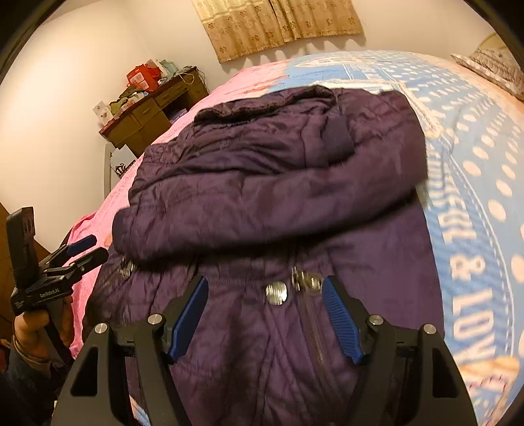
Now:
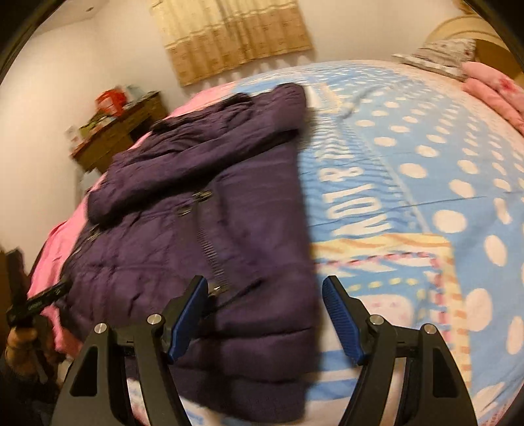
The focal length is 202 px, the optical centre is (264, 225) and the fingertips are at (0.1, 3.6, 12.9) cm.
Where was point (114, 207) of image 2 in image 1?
[155, 256]
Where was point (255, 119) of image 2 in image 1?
[373, 153]
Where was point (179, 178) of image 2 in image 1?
[267, 242]
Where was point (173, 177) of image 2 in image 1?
[258, 238]
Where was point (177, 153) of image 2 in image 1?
[246, 175]
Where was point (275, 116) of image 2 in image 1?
[405, 157]
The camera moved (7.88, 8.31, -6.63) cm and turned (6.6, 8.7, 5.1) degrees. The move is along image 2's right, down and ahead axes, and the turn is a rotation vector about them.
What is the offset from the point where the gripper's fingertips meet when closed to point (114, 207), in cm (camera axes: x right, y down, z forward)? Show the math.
Same point in image 1: (155, 256)
Lens distortion: too large to triangulate
Depth ≈ 22.3 cm
Right of the camera ≈ -20.9 cm
Down from the camera ≈ -2.5 cm
Offset = (right, down, depth) - fingertips = (-20.9, -2.5, 22.3) - (0.1, 3.6, 12.9) = (-21.0, -6.1, 9.4) cm
Between the fingers? no
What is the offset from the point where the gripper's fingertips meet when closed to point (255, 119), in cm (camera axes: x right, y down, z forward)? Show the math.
Same point in image 1: (373, 153)
Lens distortion: too large to triangulate
Depth ≈ 22.9 cm
Right of the camera ≈ -1.1 cm
Down from the camera ≈ -13.3 cm
Offset = (right, down, depth) - fingertips = (-1.1, -13.3, 22.9) - (0.1, 3.6, 12.9) = (-1.2, -16.9, 10.0) cm
Between the fingers? no
